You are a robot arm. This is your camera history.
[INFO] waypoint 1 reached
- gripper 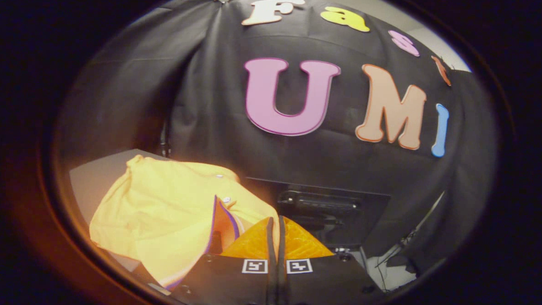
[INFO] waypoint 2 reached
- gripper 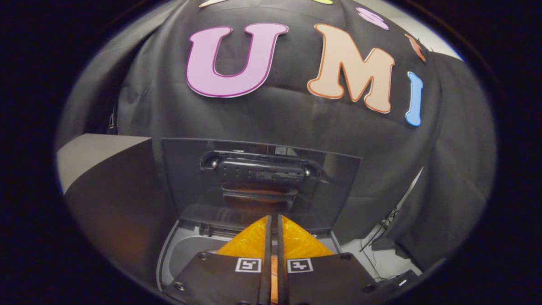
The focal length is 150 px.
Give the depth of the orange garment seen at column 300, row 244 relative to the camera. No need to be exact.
84 mm
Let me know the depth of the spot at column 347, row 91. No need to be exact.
348 mm
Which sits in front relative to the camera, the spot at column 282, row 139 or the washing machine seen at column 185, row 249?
The washing machine seen at column 185, row 249
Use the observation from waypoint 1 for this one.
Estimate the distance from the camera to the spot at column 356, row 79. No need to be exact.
359 mm
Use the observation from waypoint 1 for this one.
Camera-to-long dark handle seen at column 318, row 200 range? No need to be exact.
284 mm
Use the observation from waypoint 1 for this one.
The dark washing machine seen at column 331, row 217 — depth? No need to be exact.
290 mm
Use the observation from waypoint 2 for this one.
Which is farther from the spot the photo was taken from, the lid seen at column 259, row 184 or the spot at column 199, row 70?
The spot at column 199, row 70
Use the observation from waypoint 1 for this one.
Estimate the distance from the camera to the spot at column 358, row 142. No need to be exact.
419 mm
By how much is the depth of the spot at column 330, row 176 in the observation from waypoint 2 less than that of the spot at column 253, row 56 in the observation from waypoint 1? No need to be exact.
182 mm
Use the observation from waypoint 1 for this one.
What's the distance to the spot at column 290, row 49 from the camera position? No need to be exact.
392 mm
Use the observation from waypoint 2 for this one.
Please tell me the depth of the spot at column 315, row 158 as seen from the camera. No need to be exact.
234 mm
